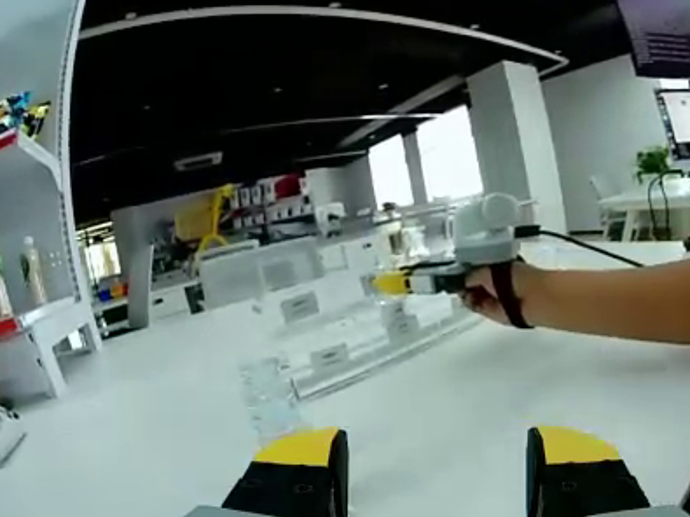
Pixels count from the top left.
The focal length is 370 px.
Depth estimate for the surface at (645,399), please. Use m. Roughly 0.21 m.
So which is further, the surface at (496,287) or the surface at (124,234)? The surface at (124,234).
Need depth of the surface at (215,222) from the camera. Use m. Roughly 2.65 m.
